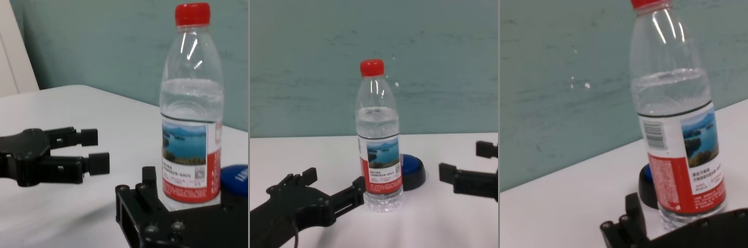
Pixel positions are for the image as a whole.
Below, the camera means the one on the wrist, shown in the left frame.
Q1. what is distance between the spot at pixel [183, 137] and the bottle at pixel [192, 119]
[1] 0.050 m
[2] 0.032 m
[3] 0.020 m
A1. [3] 0.020 m

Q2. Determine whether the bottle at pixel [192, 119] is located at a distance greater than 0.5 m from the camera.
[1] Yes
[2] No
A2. [2] No

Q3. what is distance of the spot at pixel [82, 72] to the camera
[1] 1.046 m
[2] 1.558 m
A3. [1] 1.046 m

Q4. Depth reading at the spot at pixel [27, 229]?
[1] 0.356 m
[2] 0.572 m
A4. [1] 0.356 m

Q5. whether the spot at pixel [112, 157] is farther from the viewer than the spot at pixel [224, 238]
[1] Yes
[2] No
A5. [1] Yes

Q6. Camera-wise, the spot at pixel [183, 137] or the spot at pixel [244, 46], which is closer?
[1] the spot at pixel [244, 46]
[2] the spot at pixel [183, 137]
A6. [2] the spot at pixel [183, 137]

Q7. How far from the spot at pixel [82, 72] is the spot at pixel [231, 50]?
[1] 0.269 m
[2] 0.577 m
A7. [2] 0.577 m

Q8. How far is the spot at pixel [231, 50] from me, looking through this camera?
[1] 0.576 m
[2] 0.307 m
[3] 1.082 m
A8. [1] 0.576 m

